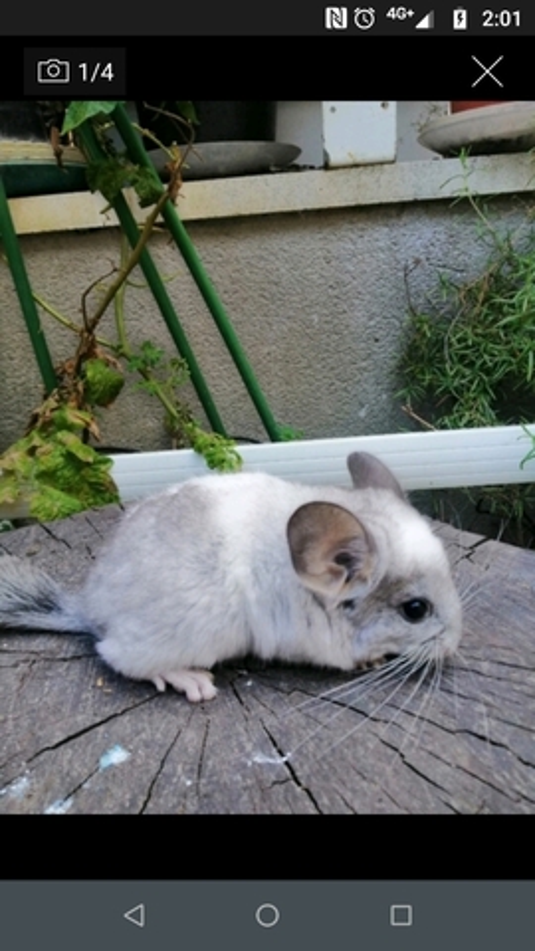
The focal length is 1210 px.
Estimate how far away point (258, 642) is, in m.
0.949
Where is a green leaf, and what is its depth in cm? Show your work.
Pixel: (86, 111)
Endpoints: (64, 121), (121, 100)
Size in the image = √((121 - 64)² + (121 - 100)²) = 61 px
Actual size ≈ 5.5 cm
Depth = focal length · actual size / size in the image = 1210 · 5.5 / 61 = 109.1 cm
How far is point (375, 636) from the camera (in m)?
0.941
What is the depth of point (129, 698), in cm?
92.3
